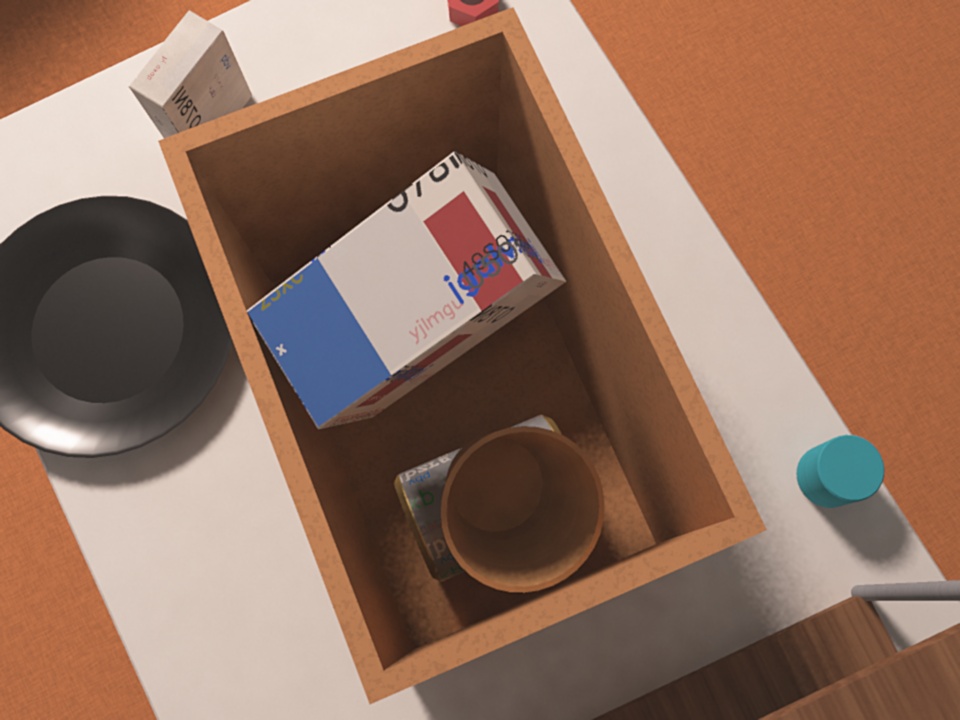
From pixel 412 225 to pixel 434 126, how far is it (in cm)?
15.4

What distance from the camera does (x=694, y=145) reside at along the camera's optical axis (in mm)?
1690

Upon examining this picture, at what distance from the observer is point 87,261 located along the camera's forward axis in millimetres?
726

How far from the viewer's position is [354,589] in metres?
0.468

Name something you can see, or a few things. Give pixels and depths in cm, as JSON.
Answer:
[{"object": "cup", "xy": [521, 508], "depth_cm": 61.0}]

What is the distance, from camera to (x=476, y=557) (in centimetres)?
55.2

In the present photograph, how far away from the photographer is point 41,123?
0.757 meters

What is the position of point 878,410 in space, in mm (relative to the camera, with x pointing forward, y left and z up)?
(1582, -633, -80)

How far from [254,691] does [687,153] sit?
50.27 inches

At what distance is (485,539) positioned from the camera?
0.591m

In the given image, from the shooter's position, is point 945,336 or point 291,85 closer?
point 291,85

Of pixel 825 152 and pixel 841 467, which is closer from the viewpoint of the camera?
pixel 841 467

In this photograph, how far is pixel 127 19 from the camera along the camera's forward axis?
5.734 ft

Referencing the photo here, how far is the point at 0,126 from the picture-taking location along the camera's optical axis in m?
0.756

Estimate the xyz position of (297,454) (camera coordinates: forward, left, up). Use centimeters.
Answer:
(47.5, 8.7, -4.5)

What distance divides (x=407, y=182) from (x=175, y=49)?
18.3 centimetres

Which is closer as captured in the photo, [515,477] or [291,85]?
[515,477]

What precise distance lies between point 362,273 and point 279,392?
0.074m
